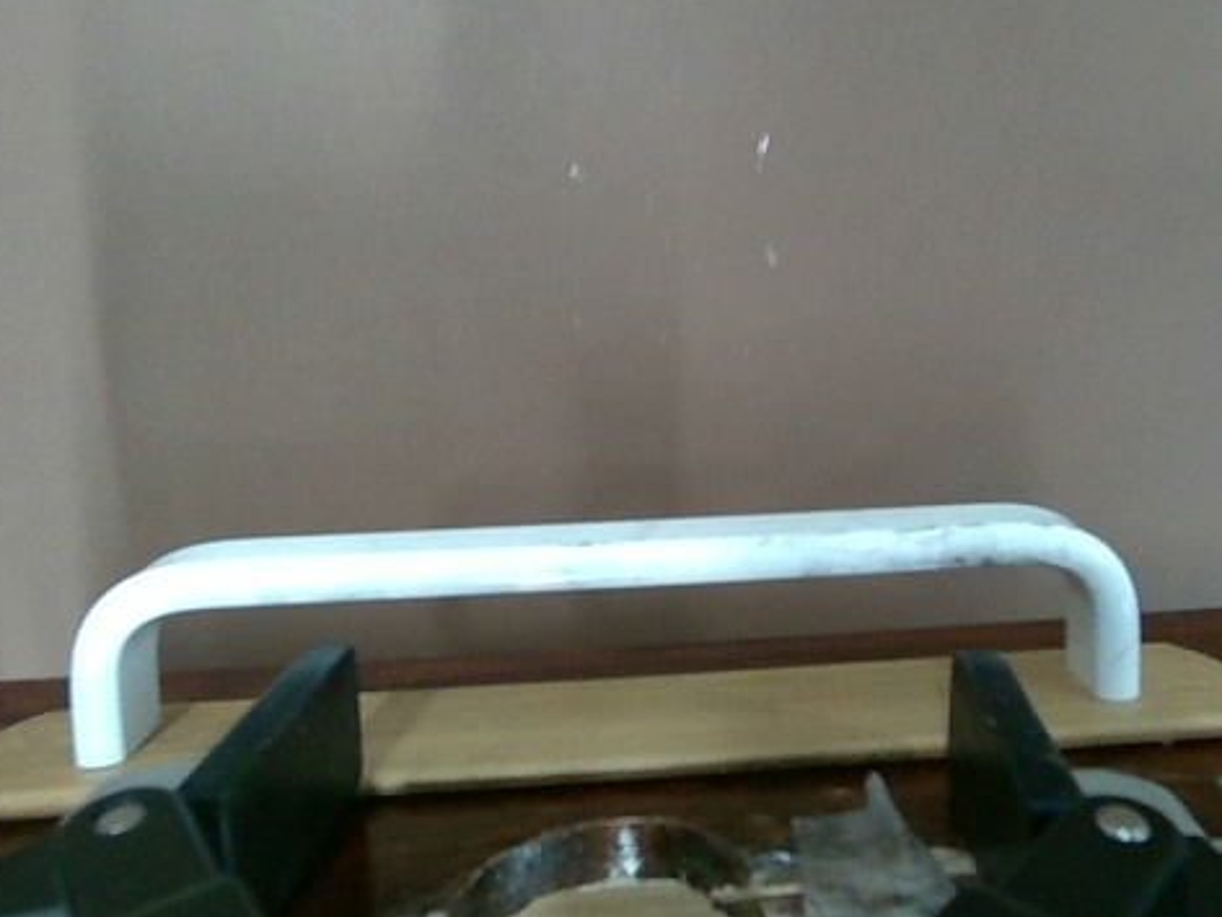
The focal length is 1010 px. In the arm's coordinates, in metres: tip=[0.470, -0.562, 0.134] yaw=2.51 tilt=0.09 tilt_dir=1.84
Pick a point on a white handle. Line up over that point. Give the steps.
White handle: at (607, 566)
Spot straight below the gripper: (648, 465)
Gap right in the image ≈ -0.008 m
Gap up in the image ≈ 0.019 m (as if seen from straight overhead; perspective puts the point's pixel below the landing spot)
Image right, in the arm's axes = (cos(yaw), sin(yaw)) = (cos(2.51), sin(2.51)) = (-0.807, 0.590)
Image up, in the arm's axes = (-sin(yaw), cos(yaw)) = (-0.590, -0.807)
Move = gap right × image right + gap up × image up = -0.008 × (-0.807, 0.590) + 0.019 × (-0.590, -0.807) = (-0.005, -0.020) m
Target = tip + move = (0.470, -0.562) + (-0.005, -0.020) = (0.465, -0.582) m
Distance to move = √((-0.005)² + (-0.020)²) = 0.021 m
Lined up already (within 0.02 m)? 0.021 ≥ 0.02, so no
